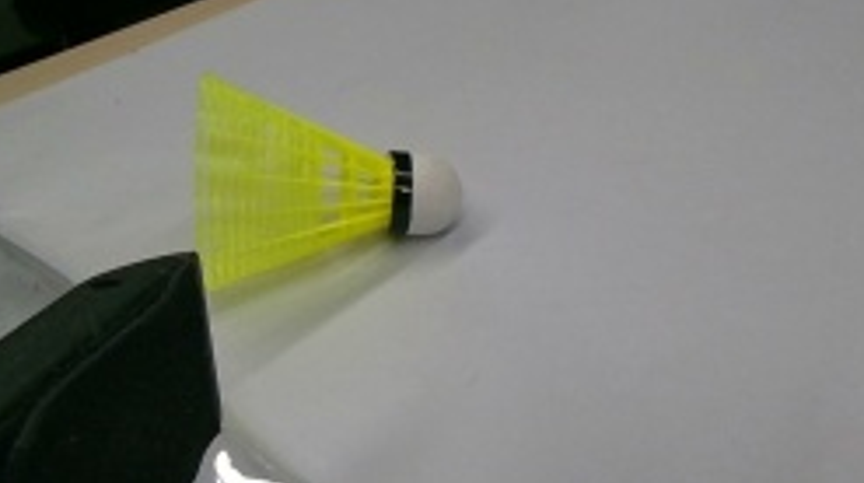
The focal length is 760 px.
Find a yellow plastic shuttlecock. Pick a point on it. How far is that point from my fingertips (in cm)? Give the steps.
Where the fingertips would meet: pixel (599, 290), depth ≈ 11.2 cm
Yellow plastic shuttlecock: pixel (302, 190), depth ≈ 21.7 cm
Ahead = object depth − fingertip depth = 21.7 − 11.2 = 10.5 cm
Right of the fingertips ≈ -7.5 cm
Down from the fingertips ≈ -2.7 cm
Distance = √(ahead² + right² + down²) = √(10.5² + (-7.5)² + (-2.7)²) = 13.2 cm
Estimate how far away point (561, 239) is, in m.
0.246
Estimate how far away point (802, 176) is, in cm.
26.6
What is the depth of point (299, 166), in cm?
21.7
